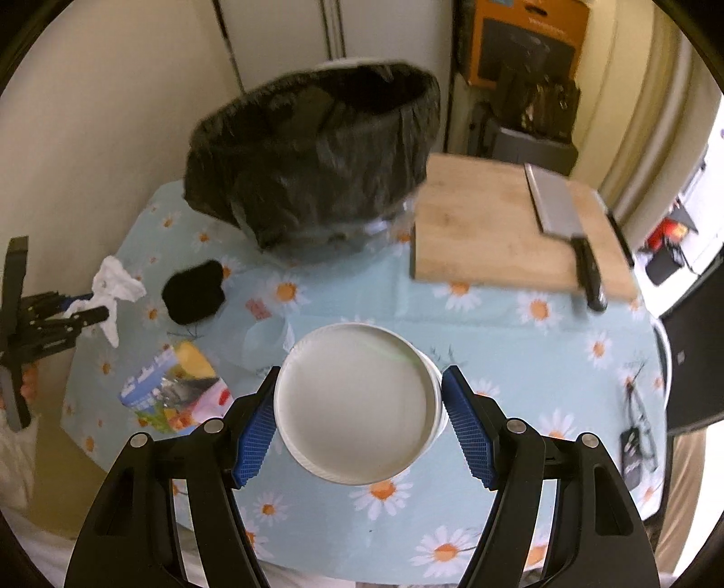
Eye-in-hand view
Looking through the camera, the surface at column 221, row 245 is about 38 centimetres away.
The estimated depth of the surface at column 507, row 97 from the camera is 63 centimetres.
The actual distance between the surface at column 507, row 97 and the surface at column 407, row 442 is close to 101 centimetres.
Measured from the camera, the surface at column 564, row 281 is 28 centimetres away.
Looking through the camera, the surface at column 450, row 99 is about 102 centimetres away.
Looking through the camera, the surface at column 407, row 442 is about 8 centimetres away.
